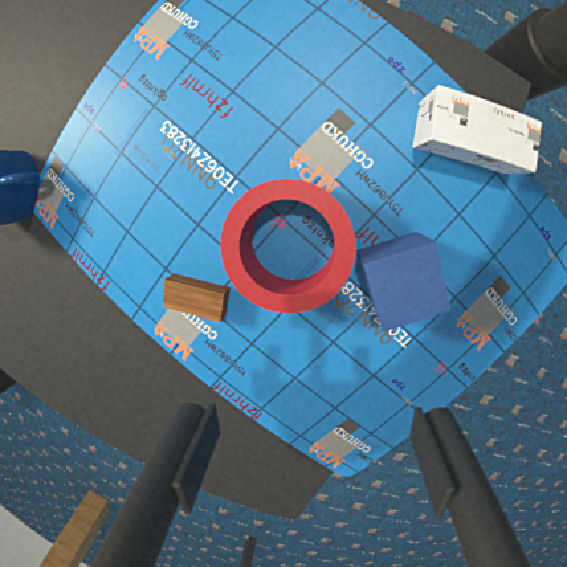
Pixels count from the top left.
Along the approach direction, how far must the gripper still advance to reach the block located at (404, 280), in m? Approx. 0.154 meters.
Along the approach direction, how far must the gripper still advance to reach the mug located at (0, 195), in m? Approx. 0.158 meters.
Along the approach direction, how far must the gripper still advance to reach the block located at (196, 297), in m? Approx. 0.194 meters.
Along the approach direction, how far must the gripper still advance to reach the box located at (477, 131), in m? Approx. 0.154 meters.
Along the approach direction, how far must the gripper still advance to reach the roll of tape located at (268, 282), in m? Approx. 0.185 meters.
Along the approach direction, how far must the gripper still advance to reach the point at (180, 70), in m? Approx. 0.217 meters.
